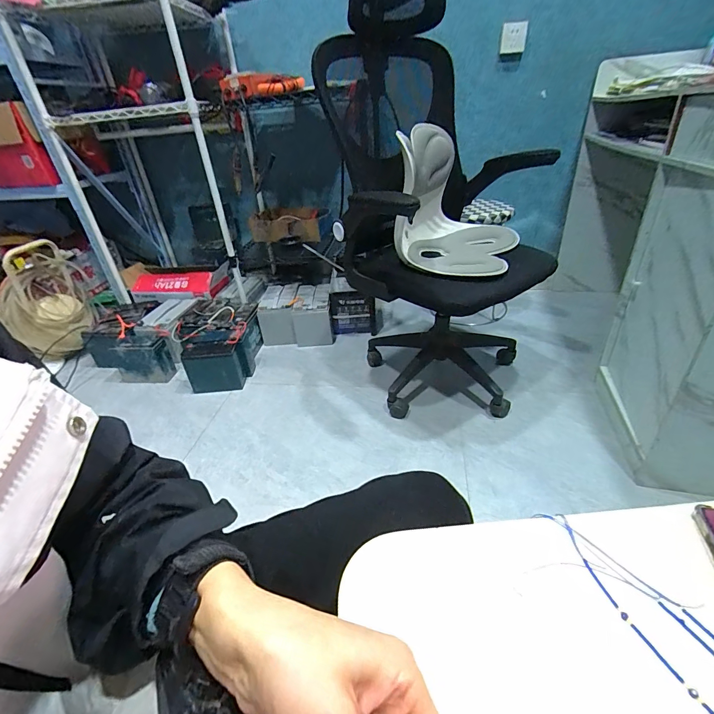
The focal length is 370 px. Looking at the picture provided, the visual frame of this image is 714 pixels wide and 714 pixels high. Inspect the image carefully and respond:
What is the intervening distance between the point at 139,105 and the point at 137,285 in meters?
0.747

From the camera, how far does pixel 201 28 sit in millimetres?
1374

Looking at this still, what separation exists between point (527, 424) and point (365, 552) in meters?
0.934

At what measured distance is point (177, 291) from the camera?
5.578 feet

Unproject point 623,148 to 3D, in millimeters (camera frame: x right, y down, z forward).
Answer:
(844, -662, 1180)

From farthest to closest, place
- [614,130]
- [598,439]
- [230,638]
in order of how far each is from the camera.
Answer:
[614,130]
[598,439]
[230,638]

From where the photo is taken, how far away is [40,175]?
1.428 m

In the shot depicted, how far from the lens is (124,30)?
4.759 feet

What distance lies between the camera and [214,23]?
141.5 cm

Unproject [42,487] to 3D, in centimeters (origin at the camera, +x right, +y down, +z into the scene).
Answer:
(-15.6, 6.4, 18.5)

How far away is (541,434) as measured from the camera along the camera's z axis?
106.4cm

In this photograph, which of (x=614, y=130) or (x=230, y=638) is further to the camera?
(x=614, y=130)

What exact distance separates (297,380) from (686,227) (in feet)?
3.877

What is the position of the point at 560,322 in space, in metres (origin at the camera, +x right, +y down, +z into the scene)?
(0.857, -0.146, 1.564)

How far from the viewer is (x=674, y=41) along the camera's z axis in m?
1.436

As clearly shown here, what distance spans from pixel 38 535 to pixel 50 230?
1884 millimetres

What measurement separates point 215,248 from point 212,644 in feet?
5.936

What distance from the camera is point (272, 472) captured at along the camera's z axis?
1.028 metres

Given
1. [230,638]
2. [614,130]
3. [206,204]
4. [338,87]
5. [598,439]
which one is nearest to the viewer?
[230,638]

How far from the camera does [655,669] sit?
0.223m

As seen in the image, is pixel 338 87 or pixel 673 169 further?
pixel 338 87

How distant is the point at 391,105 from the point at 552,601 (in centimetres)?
154.6

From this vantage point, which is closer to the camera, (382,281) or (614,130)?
(382,281)
